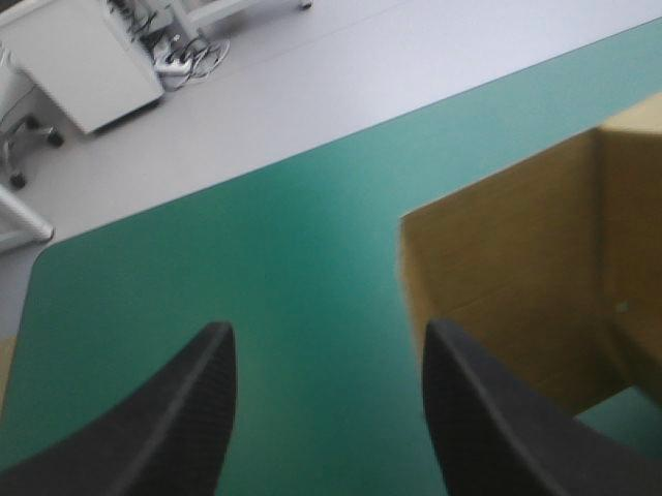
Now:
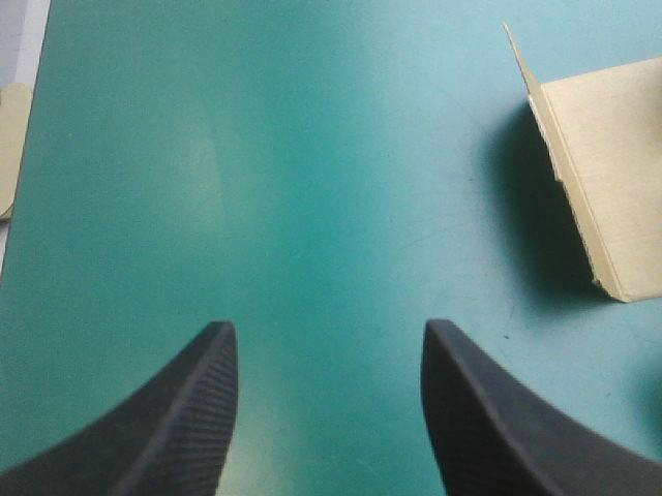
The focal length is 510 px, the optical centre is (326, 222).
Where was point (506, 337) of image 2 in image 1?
out of view
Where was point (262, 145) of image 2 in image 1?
hidden
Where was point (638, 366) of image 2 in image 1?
out of view
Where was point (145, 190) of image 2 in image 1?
hidden
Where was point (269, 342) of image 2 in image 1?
out of view
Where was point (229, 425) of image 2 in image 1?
on the gripper
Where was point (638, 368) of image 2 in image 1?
out of view
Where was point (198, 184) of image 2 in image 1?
hidden
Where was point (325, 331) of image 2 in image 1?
out of view
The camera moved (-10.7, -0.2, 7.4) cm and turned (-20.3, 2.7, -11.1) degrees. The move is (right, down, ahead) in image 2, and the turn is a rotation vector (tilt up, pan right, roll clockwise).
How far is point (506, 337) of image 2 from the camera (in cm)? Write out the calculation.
Same point in image 1: out of view, so can't triangulate
Depth ≈ 34.6 cm
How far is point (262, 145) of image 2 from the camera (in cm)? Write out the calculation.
Same point in image 1: hidden, so can't triangulate
Depth ≈ 43.1 cm
